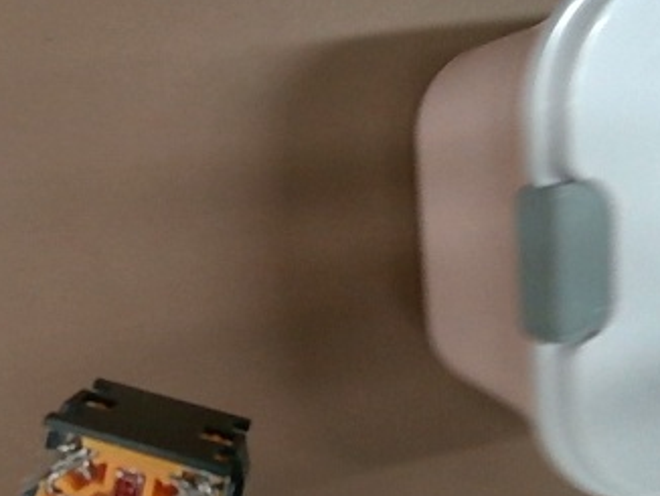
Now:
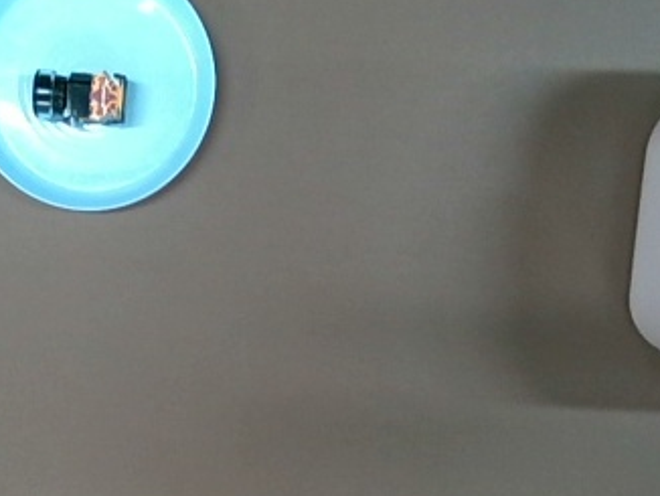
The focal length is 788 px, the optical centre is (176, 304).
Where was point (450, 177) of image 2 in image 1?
[178, 209]
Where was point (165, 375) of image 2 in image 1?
out of view
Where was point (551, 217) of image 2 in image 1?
[318, 237]
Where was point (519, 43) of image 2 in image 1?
[233, 11]
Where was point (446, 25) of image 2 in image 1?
out of view
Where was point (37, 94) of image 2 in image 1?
out of view
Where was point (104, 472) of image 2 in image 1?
out of view
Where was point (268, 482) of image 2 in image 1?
out of view
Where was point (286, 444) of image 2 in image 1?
out of view
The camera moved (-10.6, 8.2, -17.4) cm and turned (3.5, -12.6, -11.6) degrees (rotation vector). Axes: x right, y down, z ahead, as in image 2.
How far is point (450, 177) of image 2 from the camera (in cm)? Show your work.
Match in image 1: (178, 209)
Lens distortion: small
Without the rotation = (178, 209) rotated by (-3.5, 12.6, 11.6) degrees = (367, 276)
Shift in y = 276 - 177 = 99 px
Pixels from centre = 276 - 304 = -28 px
Depth = (focal length * move down - pixels from centre * move ahead) / shift = (788 * 8.2 - (-28) * (-17.4)) / 99 = (6461.6 - 487.2) / 99 = 5974.4 / 99 = 60.3 cm
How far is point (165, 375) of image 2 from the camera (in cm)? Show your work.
Match in image 1: out of view, so can't triangulate
Estimated depth ~ 62.1 cm
